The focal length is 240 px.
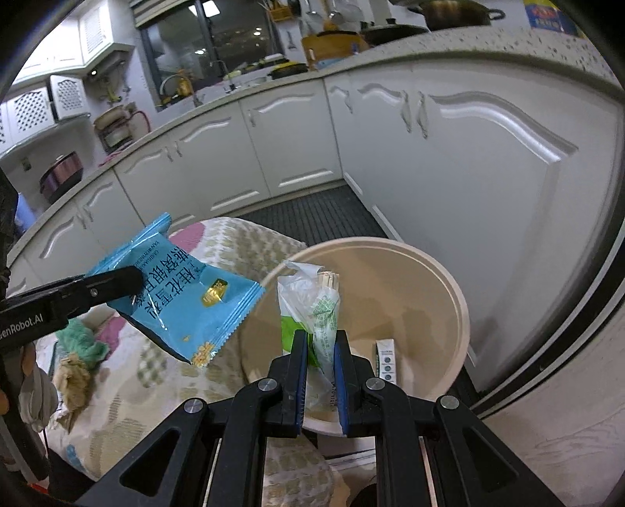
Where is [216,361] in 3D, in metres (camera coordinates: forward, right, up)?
(0.191, -0.086, -0.074)

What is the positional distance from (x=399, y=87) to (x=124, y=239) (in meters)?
1.562

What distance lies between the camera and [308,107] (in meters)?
1.093

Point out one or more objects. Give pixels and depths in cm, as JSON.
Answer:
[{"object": "beige bin", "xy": [449, 281], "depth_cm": 26.5}]

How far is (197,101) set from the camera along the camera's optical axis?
1.229 m

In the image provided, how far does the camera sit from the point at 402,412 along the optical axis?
2.50 inches

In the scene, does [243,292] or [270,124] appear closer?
[243,292]

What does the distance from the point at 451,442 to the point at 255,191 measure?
1.535m

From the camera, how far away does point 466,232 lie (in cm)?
40.9

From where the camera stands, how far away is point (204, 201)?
1.375 meters

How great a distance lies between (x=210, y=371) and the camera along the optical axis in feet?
0.587

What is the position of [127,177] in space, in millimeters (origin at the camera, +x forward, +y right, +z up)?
(1102, -1199, 644)

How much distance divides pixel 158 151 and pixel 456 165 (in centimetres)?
148.9

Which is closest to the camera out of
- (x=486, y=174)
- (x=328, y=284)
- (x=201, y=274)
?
(x=328, y=284)

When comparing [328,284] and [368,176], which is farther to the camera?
[368,176]

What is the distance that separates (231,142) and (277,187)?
406 mm

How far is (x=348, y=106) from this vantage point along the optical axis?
31.87 inches

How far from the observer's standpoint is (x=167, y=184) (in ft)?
4.026
